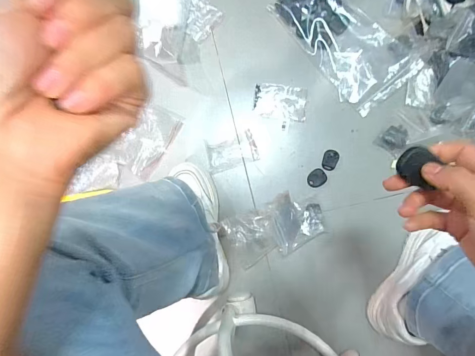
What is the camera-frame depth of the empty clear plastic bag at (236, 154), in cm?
63.5
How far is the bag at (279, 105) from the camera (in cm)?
63.7
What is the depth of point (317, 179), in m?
0.616
